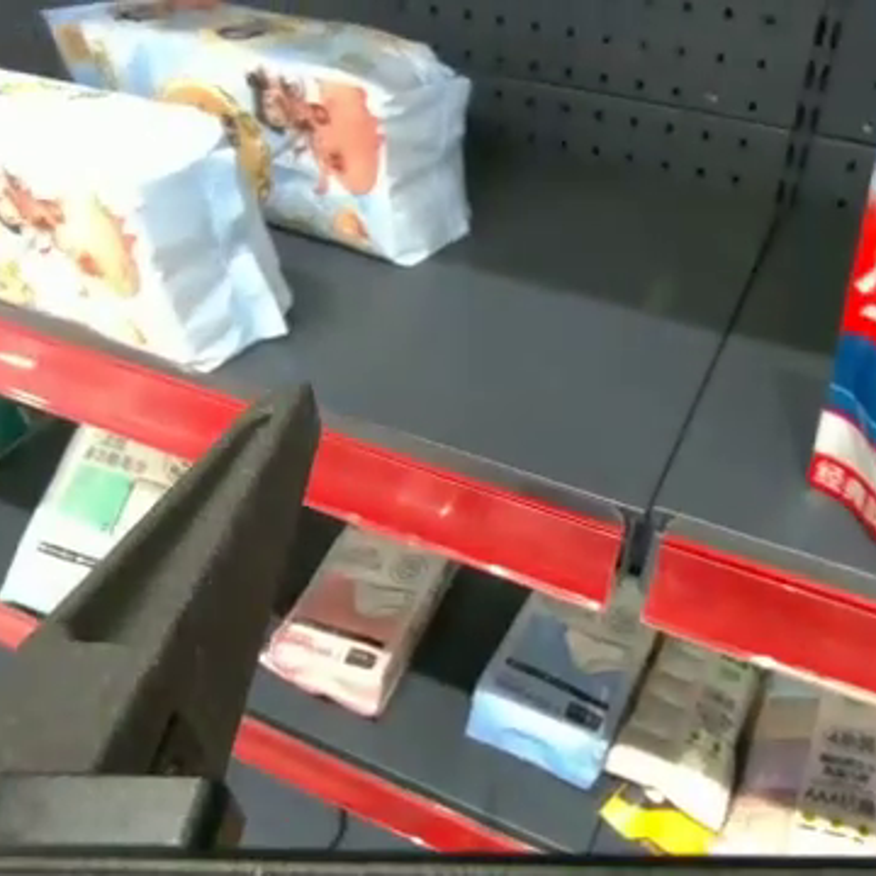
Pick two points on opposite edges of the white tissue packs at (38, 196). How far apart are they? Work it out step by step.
Actual size: about 11.1 cm
Endpoints: (3, 299), (77, 86)
Size in pixels = sqrt((77 - 3)^2 + (299 - 86)^2) = 225 px
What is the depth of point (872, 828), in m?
0.562
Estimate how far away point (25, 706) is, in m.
0.073
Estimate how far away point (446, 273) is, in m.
0.457
